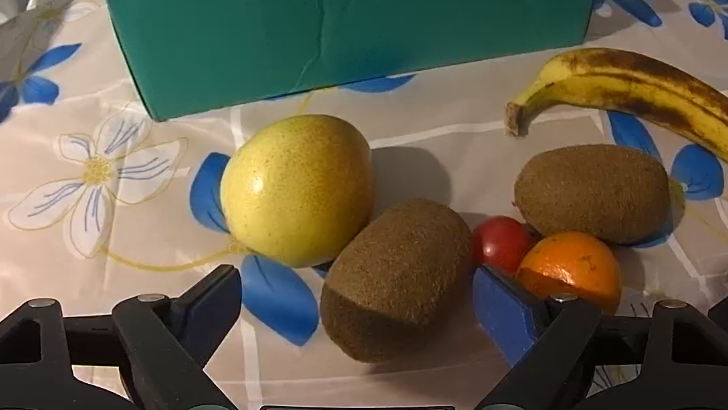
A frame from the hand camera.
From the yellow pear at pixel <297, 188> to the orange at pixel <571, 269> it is 102mm.
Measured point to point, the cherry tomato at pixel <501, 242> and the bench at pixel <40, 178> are 250mm apart.
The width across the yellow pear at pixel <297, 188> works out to 64mm.
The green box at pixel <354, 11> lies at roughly 252mm from the camera.
